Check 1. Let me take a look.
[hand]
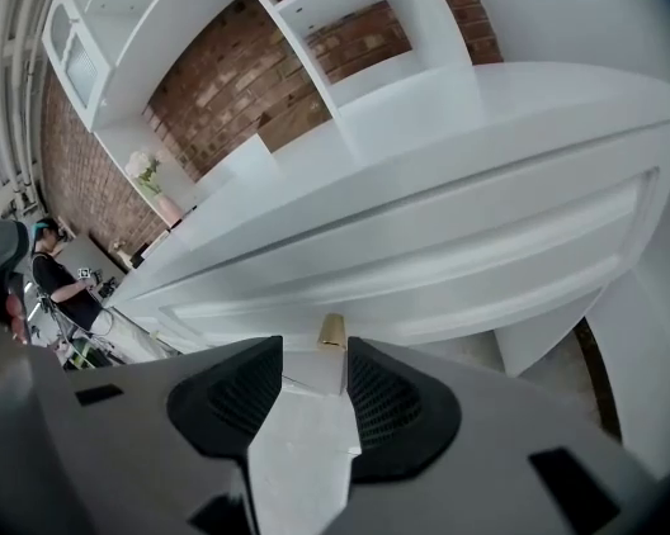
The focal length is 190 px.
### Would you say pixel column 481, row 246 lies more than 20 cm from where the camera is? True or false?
False.

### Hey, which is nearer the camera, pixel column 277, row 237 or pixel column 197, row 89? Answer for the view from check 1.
Pixel column 277, row 237.

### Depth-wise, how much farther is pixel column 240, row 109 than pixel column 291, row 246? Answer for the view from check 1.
Approximately 41.9 cm.

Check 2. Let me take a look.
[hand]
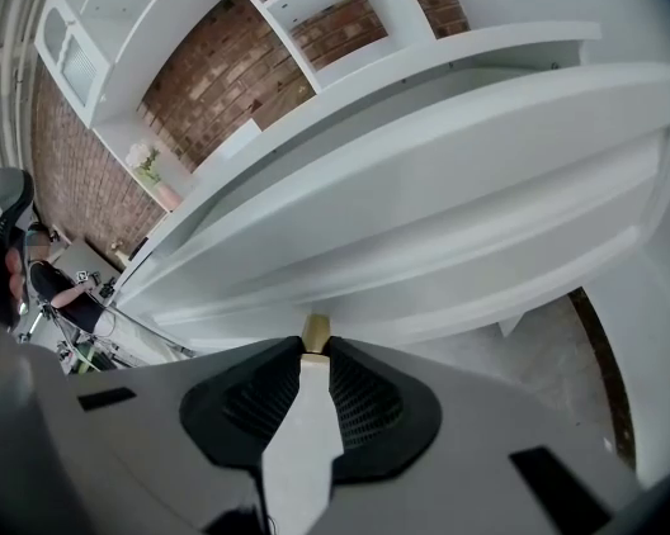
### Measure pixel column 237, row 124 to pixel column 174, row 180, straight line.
Approximately 35.5 cm.

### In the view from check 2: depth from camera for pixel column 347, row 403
Approximately 9.5 cm.

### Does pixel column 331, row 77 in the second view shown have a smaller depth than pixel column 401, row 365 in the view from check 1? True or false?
False.

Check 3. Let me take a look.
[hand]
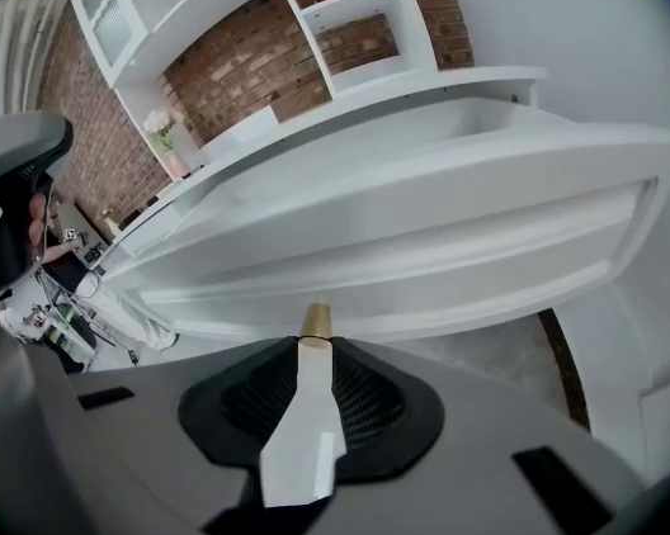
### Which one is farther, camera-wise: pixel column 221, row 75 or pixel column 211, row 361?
Pixel column 221, row 75.

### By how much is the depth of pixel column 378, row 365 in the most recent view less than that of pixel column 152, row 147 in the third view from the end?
40.2 cm.

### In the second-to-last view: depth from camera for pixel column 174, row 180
Approximately 56.8 cm.

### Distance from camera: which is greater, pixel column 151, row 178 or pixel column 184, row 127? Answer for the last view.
Pixel column 151, row 178.

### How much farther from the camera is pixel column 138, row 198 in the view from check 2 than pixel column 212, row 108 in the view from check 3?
23.8 cm.

